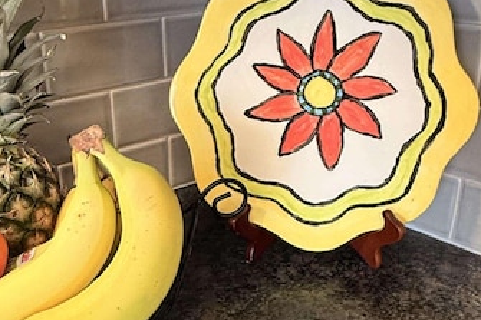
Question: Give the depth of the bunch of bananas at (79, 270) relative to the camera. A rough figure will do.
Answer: Around 0.50 m.

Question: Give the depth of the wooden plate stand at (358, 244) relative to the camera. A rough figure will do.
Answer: Around 0.63 m.

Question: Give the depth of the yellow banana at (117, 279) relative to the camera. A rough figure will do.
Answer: Around 0.48 m.

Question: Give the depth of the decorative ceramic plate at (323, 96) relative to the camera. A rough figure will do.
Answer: Around 0.64 m.

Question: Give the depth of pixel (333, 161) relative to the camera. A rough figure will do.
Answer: Around 0.63 m.

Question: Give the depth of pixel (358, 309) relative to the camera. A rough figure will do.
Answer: Around 0.57 m.

